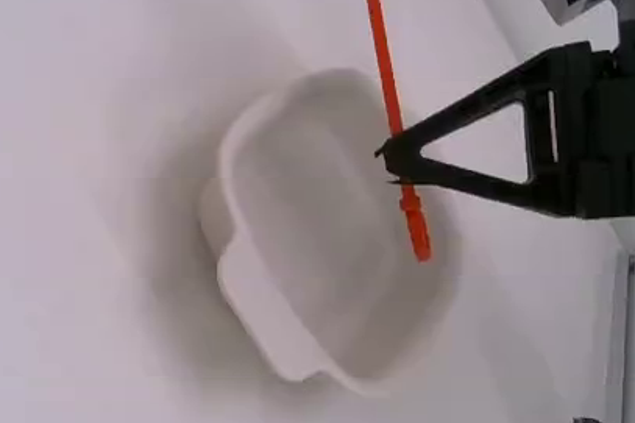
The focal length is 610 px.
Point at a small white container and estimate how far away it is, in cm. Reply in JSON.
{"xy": [323, 281], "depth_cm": 33.4}
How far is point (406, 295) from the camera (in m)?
0.366
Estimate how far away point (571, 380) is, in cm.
54.6
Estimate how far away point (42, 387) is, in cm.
20.3
